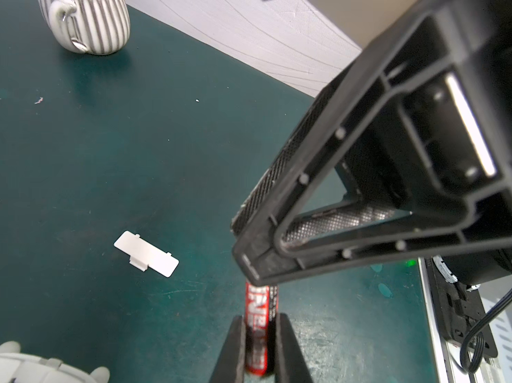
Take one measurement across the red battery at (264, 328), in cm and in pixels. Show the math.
Real size ~ 1.1 cm
Edges: (246, 328), (275, 329)
Apparent size = sqrt((275 - 246)**2 + (329 - 328)**2) = 29 px
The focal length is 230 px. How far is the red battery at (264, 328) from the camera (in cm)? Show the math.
Depth = focal length * real size / apparent size = 230 * 1.1 / 29 = 8.7 cm
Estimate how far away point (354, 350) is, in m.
0.227
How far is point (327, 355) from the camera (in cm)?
21.6
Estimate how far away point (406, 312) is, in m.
0.271
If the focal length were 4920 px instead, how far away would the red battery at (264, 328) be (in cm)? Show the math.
Depth = focal length * real size / apparent size = 4920 * 1.1 / 29 = 186.6 cm
